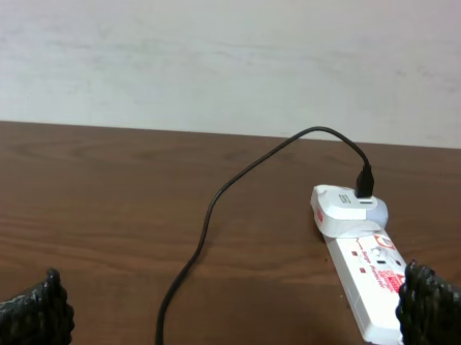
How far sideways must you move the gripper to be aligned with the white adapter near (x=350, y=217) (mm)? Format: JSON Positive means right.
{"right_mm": 120}
